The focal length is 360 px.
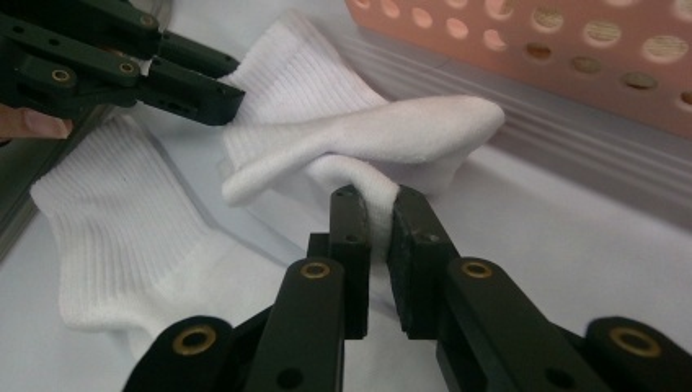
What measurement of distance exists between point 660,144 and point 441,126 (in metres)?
0.084

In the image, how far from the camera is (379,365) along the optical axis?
12.7 cm

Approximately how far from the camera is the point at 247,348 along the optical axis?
0.061m

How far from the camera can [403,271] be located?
8.2 cm

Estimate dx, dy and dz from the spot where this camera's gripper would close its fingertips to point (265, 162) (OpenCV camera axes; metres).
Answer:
(-0.036, -0.020, 0.008)

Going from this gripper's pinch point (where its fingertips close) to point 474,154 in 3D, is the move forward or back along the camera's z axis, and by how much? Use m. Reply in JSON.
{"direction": "forward", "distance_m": 0.027}

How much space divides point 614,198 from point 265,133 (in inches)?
5.09

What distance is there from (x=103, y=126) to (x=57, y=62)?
0.073m

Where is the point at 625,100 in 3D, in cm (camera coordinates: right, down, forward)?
(9.3, -3.2, 11.6)

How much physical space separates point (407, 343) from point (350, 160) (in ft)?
0.228

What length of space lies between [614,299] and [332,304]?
103 mm

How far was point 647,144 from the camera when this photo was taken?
0.400 feet

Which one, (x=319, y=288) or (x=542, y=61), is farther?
(x=542, y=61)

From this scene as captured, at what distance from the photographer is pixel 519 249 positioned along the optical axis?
12.4 centimetres

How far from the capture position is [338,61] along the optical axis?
0.161 m

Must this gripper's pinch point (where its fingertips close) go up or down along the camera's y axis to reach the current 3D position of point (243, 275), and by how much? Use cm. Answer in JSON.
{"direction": "down", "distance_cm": 2.5}

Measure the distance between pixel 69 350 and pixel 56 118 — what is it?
0.110 metres

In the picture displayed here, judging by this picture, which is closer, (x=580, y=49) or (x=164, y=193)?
(x=580, y=49)

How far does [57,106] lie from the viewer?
13.0 centimetres

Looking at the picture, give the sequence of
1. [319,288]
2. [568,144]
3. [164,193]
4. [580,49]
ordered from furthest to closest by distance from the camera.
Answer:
[164,193]
[568,144]
[580,49]
[319,288]

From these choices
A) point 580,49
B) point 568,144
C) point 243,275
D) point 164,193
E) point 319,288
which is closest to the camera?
point 319,288

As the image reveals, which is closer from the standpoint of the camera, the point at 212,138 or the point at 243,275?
the point at 243,275

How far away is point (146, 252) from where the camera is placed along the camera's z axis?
164mm

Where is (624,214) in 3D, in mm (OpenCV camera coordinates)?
(94, 6, 118)

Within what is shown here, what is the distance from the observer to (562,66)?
118 mm

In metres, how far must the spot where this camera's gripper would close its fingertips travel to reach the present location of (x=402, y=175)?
0.018

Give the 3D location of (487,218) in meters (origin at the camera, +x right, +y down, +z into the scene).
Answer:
(0.053, 0.008, 0.131)
